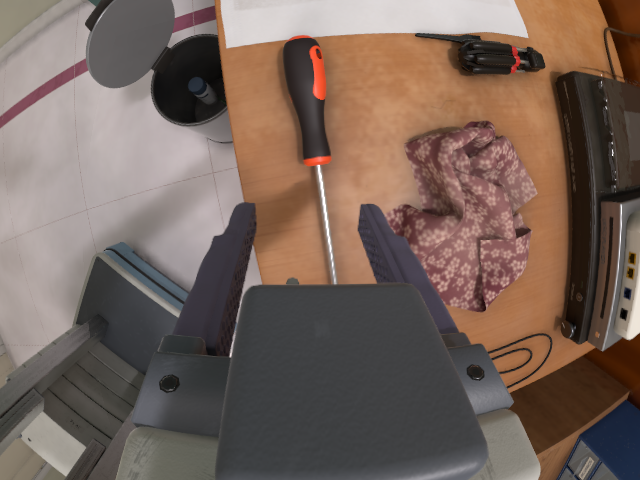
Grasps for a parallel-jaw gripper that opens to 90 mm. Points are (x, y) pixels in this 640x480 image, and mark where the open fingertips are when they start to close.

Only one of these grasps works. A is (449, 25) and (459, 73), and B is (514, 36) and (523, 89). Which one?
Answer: B

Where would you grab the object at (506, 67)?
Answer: [[485, 39], [502, 89]]

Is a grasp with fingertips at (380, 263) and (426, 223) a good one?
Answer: No

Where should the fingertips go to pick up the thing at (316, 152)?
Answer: [[291, 164], [342, 156]]

